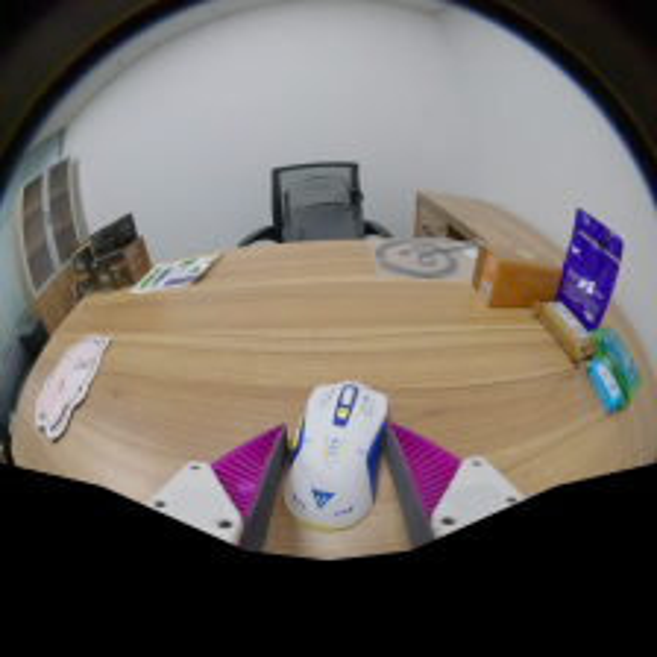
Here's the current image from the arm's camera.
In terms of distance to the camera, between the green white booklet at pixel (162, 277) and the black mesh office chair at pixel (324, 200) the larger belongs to the black mesh office chair.
